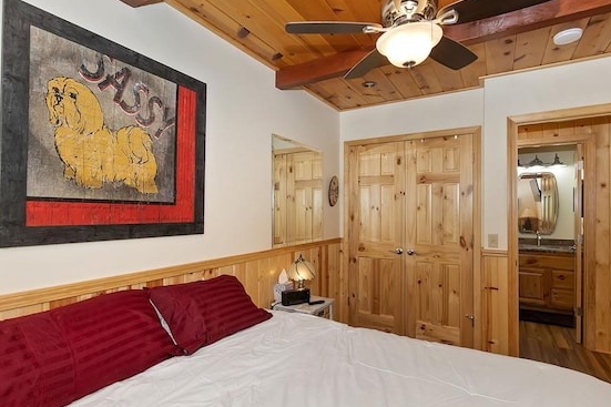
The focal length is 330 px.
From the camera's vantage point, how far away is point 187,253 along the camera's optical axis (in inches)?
81.3

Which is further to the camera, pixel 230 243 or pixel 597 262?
pixel 597 262

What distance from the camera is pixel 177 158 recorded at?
2.00m

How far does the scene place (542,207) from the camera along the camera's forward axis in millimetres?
4556

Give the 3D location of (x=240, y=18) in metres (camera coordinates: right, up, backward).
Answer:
(-0.41, 1.18, -2.16)

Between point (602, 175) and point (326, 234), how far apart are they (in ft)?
9.42

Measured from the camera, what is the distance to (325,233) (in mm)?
3562

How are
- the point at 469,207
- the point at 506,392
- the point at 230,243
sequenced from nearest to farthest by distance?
1. the point at 506,392
2. the point at 230,243
3. the point at 469,207

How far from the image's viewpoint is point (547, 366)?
54.5 inches

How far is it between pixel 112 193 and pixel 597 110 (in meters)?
3.43

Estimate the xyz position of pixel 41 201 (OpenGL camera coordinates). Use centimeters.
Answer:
(-112, 1, -145)

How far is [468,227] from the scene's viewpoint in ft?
10.2

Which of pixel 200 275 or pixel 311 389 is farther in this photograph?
pixel 200 275

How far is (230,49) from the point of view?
2423 millimetres

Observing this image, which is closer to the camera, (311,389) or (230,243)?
(311,389)

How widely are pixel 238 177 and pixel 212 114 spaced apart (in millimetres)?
479

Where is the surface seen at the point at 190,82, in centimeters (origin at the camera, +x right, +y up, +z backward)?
(-71, 75, -209)

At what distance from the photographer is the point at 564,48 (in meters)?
2.40

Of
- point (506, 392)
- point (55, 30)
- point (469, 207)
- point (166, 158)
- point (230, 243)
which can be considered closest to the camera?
point (506, 392)

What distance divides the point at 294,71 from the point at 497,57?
5.31ft

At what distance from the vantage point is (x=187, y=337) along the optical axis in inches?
62.3

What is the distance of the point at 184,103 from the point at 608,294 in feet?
13.8

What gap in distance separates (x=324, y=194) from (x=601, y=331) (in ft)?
10.2
